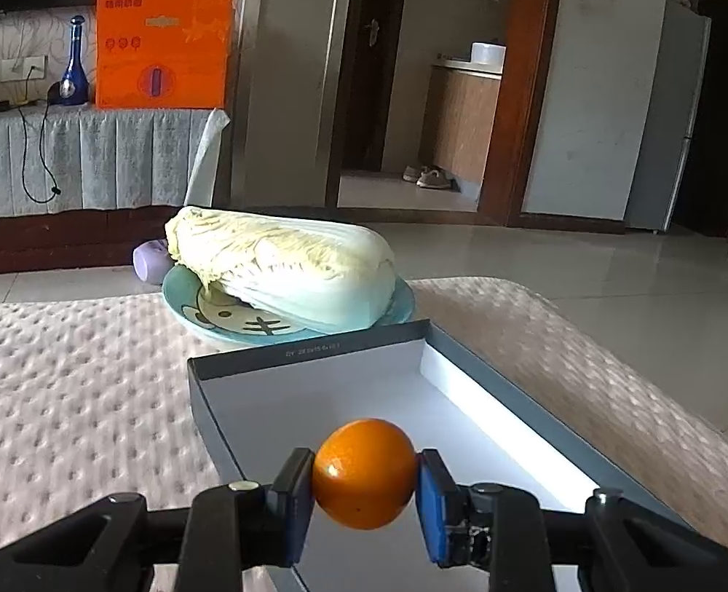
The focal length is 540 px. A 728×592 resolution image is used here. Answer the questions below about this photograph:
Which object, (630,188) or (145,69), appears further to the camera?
(630,188)

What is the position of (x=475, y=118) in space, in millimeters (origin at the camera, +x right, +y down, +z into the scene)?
(657, -1067, 3084)

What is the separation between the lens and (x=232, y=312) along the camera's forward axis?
0.444 m

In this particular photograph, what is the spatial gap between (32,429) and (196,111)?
1.423 meters

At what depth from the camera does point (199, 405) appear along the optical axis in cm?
28.4

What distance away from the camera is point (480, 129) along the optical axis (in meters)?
3.034

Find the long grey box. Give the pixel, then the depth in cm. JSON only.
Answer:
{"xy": [252, 381], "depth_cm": 32.5}

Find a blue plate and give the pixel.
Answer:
(194, 309)

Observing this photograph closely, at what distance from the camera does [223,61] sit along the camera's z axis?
4.865 feet

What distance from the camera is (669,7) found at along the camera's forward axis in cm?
246.6

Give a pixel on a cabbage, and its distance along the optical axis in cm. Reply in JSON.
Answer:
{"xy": [288, 276], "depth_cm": 39.9}

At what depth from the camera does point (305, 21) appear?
6.217 ft

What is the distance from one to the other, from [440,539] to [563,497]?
0.214m

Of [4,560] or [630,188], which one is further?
[630,188]

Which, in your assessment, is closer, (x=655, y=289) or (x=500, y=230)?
(x=655, y=289)

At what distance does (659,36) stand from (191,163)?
8.559 ft

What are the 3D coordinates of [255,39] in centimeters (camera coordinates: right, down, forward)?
(-40.5, -96.8, 185.6)

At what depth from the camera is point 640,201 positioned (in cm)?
301.5

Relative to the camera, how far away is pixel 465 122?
3161 millimetres

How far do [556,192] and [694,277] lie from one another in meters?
0.882
